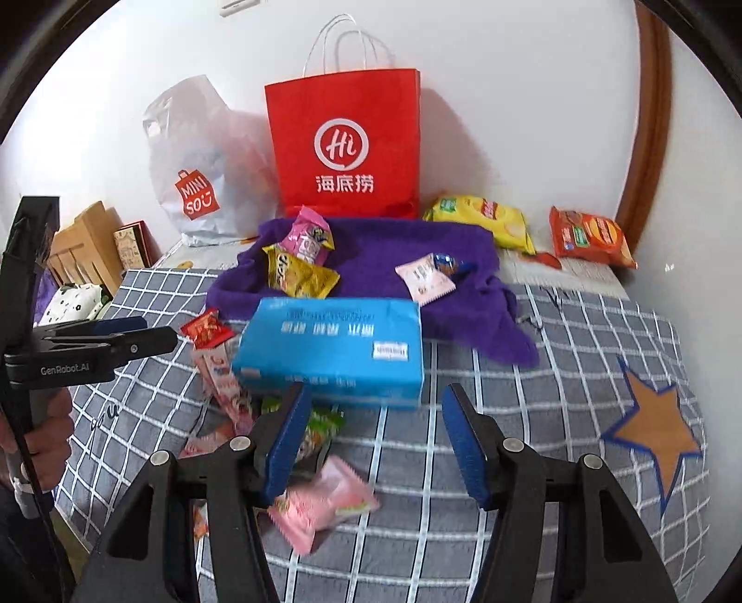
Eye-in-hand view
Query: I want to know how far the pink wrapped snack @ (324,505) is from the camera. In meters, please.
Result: 0.16 meters.
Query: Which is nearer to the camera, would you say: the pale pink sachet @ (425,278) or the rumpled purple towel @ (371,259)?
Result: The pale pink sachet is nearer.
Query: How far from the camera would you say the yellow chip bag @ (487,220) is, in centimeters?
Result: Somewhere near 42 centimeters.
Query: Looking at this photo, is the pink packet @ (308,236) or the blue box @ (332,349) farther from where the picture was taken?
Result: Probably the pink packet.
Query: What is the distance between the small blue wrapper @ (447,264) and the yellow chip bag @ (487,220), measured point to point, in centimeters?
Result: Somewhere around 14 centimeters.
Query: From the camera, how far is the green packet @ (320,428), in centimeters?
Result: About 21 centimeters.
